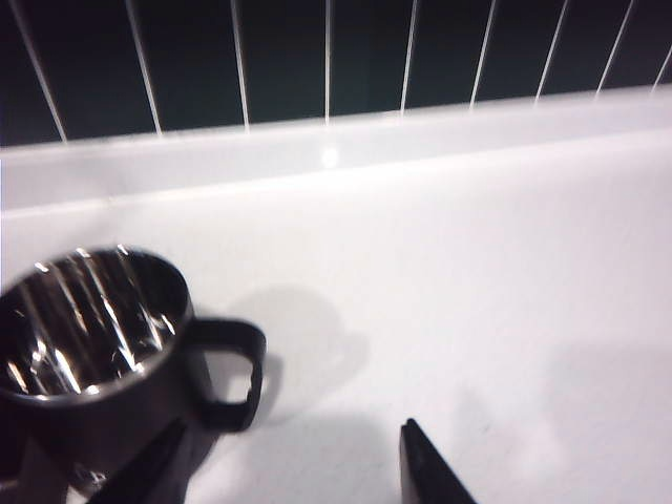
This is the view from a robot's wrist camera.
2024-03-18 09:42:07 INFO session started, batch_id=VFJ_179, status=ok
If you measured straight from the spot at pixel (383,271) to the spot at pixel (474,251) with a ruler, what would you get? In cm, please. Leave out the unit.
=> 8.3
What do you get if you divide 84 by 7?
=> 84 divided by 7 is 12.
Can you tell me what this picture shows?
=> A dark mug with a shiny metallic interior stands on a white surface, with dark panels separated by thin light lines behind it and the dark tips of a gripper at the bottom edge.
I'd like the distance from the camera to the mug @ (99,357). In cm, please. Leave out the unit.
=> 24.6
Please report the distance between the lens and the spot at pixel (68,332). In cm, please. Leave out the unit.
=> 23.6
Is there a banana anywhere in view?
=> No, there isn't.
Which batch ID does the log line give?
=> The batch ID is VFJ_179.
